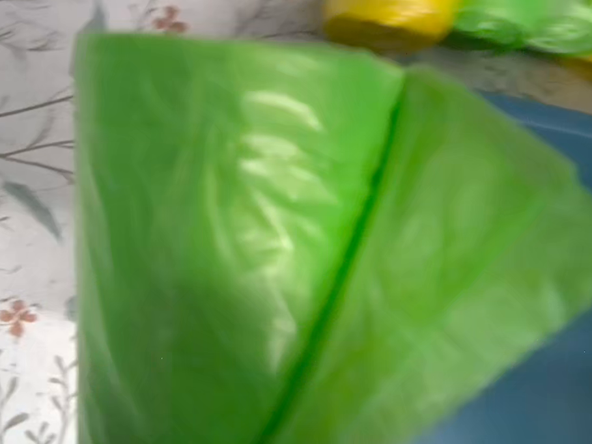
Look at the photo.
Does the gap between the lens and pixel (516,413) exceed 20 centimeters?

Yes.

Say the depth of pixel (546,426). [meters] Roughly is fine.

0.28 meters.

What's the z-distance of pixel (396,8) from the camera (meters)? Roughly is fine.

0.18 meters.

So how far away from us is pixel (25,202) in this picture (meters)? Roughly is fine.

0.17 meters.

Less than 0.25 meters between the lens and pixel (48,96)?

Yes.

